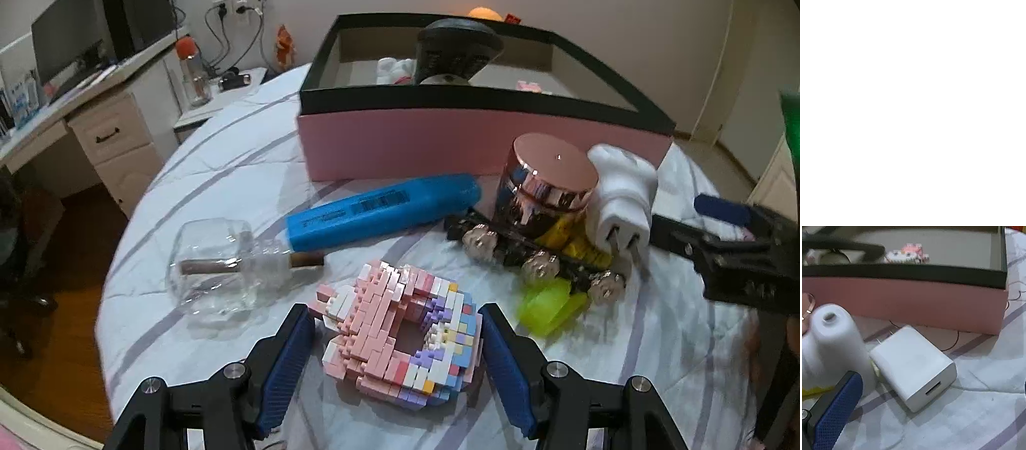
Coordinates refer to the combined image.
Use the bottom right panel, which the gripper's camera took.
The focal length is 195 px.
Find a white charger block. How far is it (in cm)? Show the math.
Location: (915, 367)
Endpoints: (889, 384), (936, 347)
Span in the image = √((936 − 889)² + (384 − 347)²) = 60 px
Real span ≈ 3.7 cm
Depth = focal length × real span / span in the image = 195 × 3.7 / 60 = 12.0 cm
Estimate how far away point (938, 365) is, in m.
0.11
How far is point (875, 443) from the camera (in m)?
0.10
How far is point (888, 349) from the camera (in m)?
0.12
